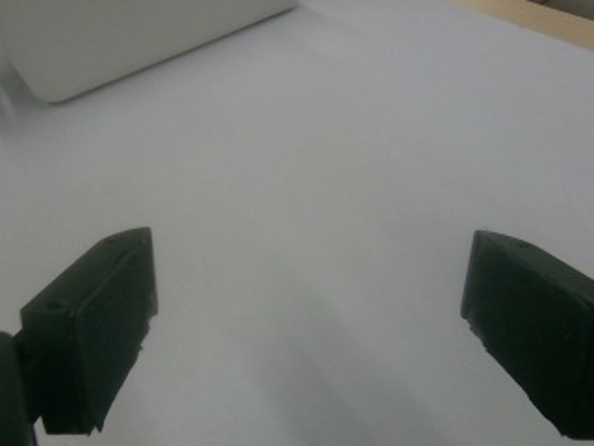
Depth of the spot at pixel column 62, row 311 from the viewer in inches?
Along the camera's viewing axis, the spot at pixel column 62, row 311 is 2.4 inches out.
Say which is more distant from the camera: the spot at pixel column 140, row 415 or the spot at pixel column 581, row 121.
Seen from the camera, of the spot at pixel column 140, row 415 and the spot at pixel column 581, row 121 the further one is the spot at pixel column 581, row 121.
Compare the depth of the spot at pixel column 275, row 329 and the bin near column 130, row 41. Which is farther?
From the camera's viewpoint, the farther of the spot at pixel column 275, row 329 and the bin near column 130, row 41 is the bin near column 130, row 41.
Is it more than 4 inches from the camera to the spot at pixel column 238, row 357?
Yes.
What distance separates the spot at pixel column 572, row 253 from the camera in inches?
The z-distance from the camera to the spot at pixel column 572, row 253 is 8.1 inches.
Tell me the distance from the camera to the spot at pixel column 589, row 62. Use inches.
The depth of the spot at pixel column 589, row 62 is 12.3 inches.
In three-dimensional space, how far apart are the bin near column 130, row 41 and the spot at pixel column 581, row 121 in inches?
The segment joining the bin near column 130, row 41 and the spot at pixel column 581, row 121 has a length of 12.8 inches.
